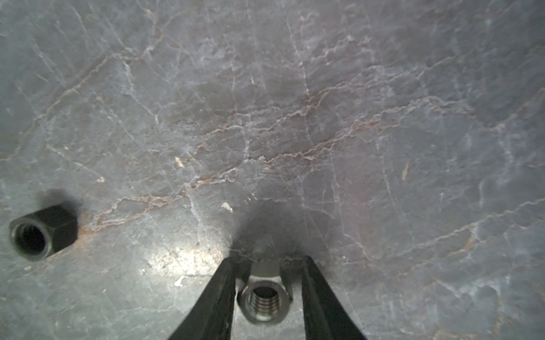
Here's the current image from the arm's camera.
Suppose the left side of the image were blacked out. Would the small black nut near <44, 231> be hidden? yes
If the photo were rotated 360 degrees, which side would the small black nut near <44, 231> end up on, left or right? left
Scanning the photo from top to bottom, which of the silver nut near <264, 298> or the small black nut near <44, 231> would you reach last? the silver nut
